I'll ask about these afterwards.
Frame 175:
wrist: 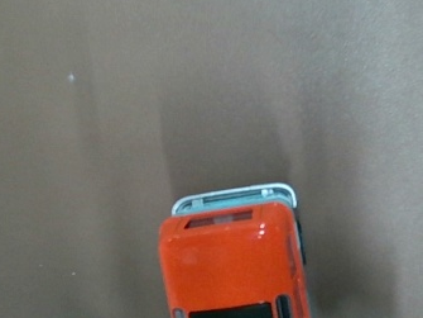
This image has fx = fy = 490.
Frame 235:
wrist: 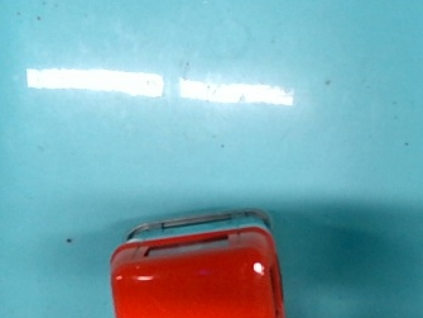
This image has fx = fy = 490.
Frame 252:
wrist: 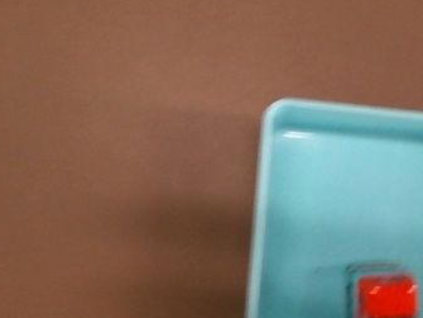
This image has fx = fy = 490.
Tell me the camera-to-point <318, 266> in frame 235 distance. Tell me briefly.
About 172 millimeters.
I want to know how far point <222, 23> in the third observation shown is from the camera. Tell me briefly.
Close to 430 millimeters.
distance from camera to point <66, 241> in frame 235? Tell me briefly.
It's 178 millimeters away.
